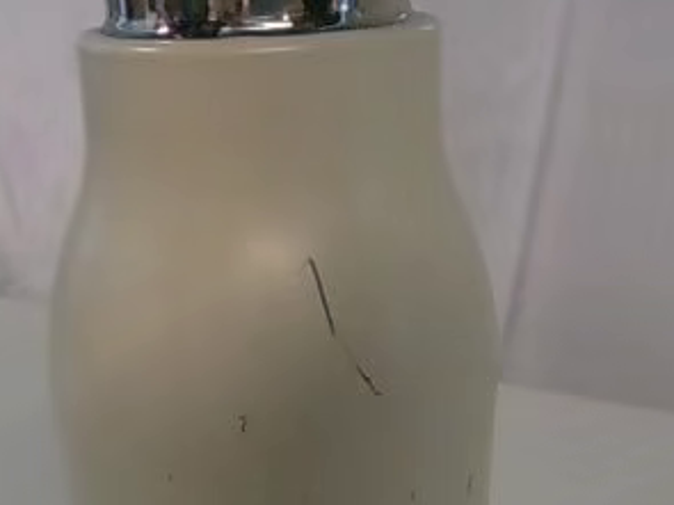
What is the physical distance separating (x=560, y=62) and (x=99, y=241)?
362 mm

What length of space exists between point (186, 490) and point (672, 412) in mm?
400

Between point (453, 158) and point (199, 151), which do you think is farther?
point (453, 158)

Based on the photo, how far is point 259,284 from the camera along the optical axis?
4.20 inches

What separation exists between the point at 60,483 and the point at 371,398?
307 millimetres

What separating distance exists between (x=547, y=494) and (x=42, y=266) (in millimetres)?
402

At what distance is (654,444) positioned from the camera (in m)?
0.408

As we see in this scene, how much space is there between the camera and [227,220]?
0.107 meters

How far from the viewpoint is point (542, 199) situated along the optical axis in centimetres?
46.0

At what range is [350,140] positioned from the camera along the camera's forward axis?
0.361 ft

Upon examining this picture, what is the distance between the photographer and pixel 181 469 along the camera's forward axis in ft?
0.365

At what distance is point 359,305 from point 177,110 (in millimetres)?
31

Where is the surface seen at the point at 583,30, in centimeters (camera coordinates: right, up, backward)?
(11.0, 9.8, -43.3)

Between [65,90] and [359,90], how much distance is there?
504 millimetres

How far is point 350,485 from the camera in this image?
0.113 metres

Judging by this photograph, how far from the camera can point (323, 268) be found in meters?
0.108

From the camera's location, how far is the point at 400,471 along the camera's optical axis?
116 mm

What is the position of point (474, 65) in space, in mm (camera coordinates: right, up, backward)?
(65, 89, -458)

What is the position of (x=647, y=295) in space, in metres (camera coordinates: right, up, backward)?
(0.149, -0.022, -0.451)

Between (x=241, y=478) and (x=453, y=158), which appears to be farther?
(x=453, y=158)
